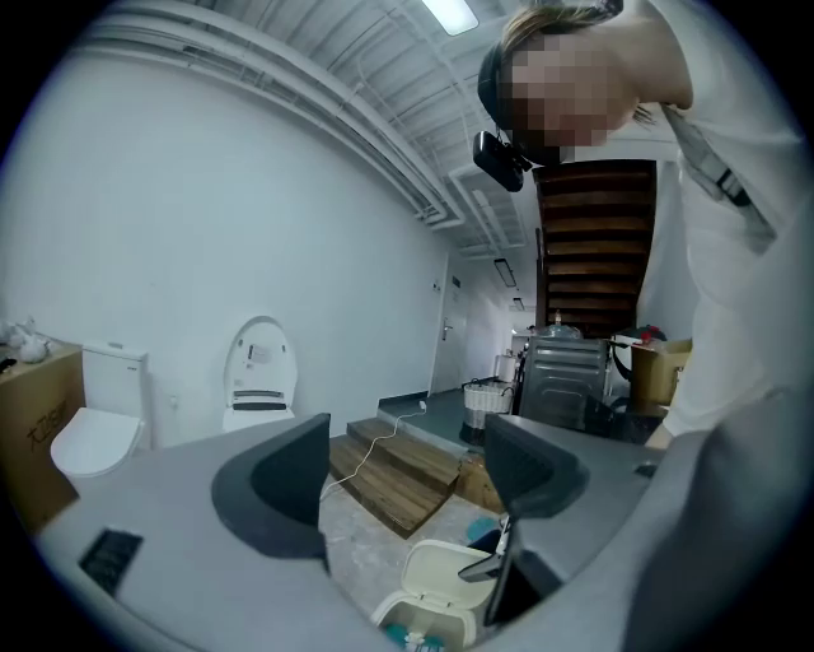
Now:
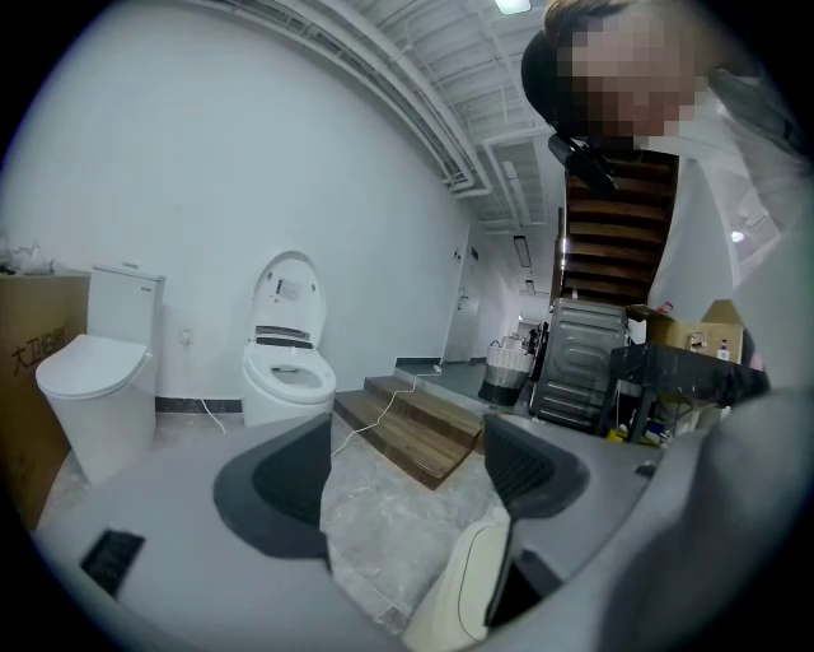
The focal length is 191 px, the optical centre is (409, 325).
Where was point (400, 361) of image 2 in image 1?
[383, 401]
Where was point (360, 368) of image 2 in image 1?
[342, 414]
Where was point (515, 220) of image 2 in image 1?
[493, 245]
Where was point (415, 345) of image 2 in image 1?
[397, 383]
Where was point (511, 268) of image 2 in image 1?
[497, 287]
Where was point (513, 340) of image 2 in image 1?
[506, 359]
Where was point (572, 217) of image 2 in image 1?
[549, 238]
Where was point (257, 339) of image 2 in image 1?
[234, 405]
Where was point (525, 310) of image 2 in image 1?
[518, 323]
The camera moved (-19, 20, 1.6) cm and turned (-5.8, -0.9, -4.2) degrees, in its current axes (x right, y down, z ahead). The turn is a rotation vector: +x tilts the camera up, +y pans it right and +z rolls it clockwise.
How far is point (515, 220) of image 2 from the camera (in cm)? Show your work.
Match in image 1: (493, 245)
Lens distortion: too large to triangulate
Depth by eye ≈ 241.3 cm
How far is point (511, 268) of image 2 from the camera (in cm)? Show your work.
Match in image 1: (497, 287)
Lens distortion: too large to triangulate
Depth by eye ≈ 450.7 cm
